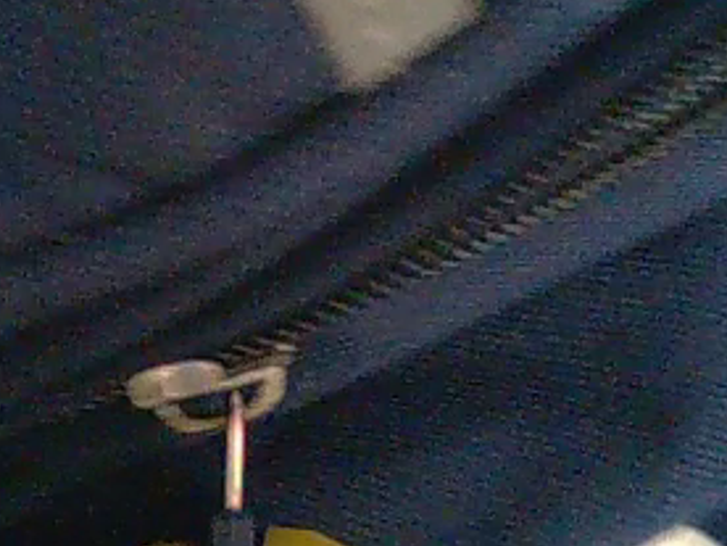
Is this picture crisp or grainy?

The picture is grainy and rather blurry.

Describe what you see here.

A close-up of dark blue fabric with a partly open zip running diagonally across it and a metal pull hanging at the lower left.

How far apart are the spot at <615, 323> and the metal slider near <206, 394> in real space, point to point?

42 mm

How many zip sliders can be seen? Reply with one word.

One

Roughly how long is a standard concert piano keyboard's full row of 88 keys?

It is about 1.2 metres long.

